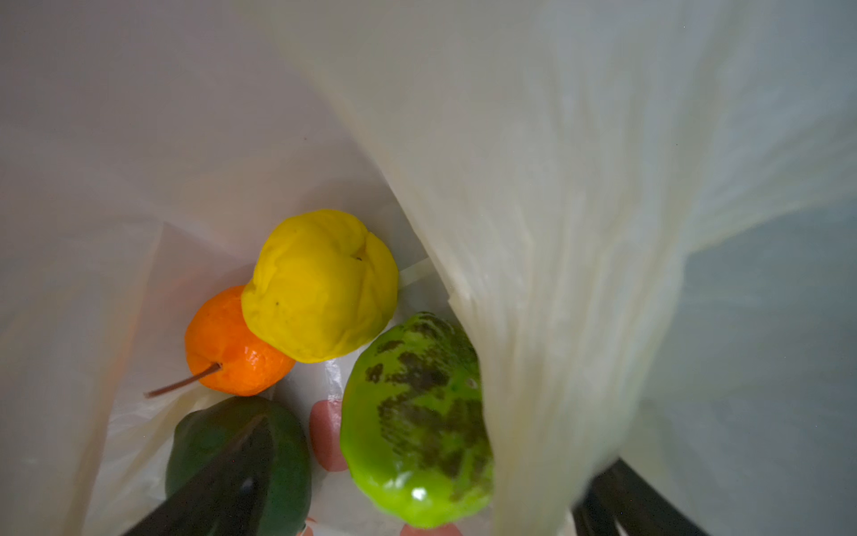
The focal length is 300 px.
[request] Is it wrong to say that the light green fruit at pixel column 413, row 418 sits left of the orange at pixel column 226, row 342 from the camera's point of view?
[reply] yes
[request] Imagine walking toward the camera from a point far beyond both objects along its line of sight. Which would you reach second, the dark green fruit at pixel column 204, row 441 or the light green fruit at pixel column 413, row 418?
[reply] the light green fruit
[request] If the dark green fruit at pixel column 204, row 441 got shoved toward the light green fruit at pixel column 413, row 418, would it move to the right from the camera's view?
[reply] yes
[request] In a camera frame with z pointing forward, is the z-offset from the light green fruit at pixel column 413, row 418 to the dark green fruit at pixel column 204, row 441 negative or positive?
[reply] positive
[request] A caption banner slides in from one edge of the photo. From which edge, top or bottom, must it come to cover the dark green fruit at pixel column 204, row 441 before the yellow fruit at pixel column 320, row 282?
[reply] bottom
[request] Which direction of camera yaw, right or left, would take the dark green fruit at pixel column 204, row 441 farther from the middle of the image?
[reply] right
